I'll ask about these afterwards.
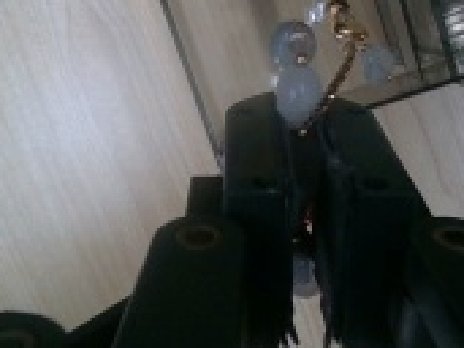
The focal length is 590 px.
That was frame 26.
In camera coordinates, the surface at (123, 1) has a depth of 9.9 inches.
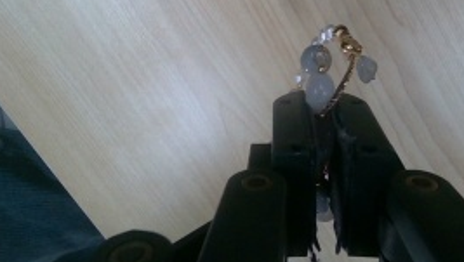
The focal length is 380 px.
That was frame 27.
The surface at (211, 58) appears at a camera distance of 9.8 inches.
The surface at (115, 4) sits 9.7 inches from the camera.
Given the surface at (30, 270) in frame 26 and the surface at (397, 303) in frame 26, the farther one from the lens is the surface at (30, 270) in frame 26.
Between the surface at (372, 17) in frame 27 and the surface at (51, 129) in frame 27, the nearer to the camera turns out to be the surface at (372, 17) in frame 27.
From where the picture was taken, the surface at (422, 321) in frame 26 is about 2.9 inches away.
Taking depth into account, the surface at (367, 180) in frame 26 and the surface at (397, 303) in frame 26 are 0.7 inches apart.
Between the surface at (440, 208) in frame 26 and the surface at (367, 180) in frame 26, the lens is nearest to the surface at (367, 180) in frame 26.
